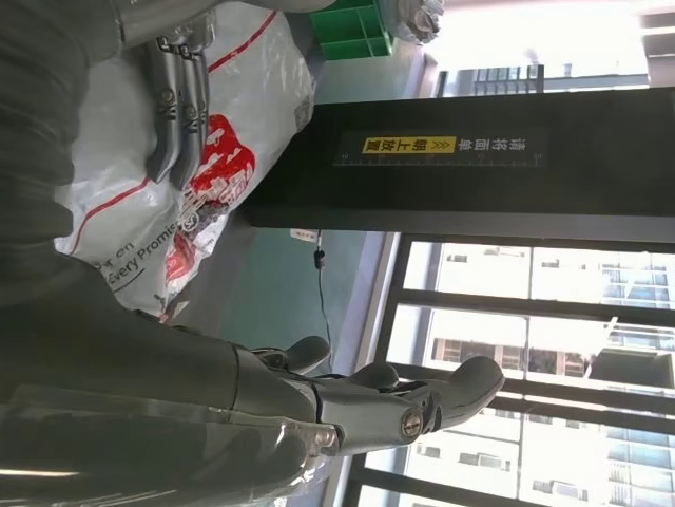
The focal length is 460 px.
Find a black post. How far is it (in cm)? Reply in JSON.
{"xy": [527, 158], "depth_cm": 40.0}
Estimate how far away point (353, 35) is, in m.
0.59
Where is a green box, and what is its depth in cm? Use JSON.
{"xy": [353, 25], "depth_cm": 58.0}
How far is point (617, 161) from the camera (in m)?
0.37
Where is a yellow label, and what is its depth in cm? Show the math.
Location: (402, 146)
Opposite edges: (364, 144), (456, 144)
Apparent size = 456 − 364 = 92 px
Real size ≈ 9.3 cm
Depth = focal length × real size / apparent size = 460 × 9.3 / 92 = 46.5 cm
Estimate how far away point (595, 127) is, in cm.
39.7
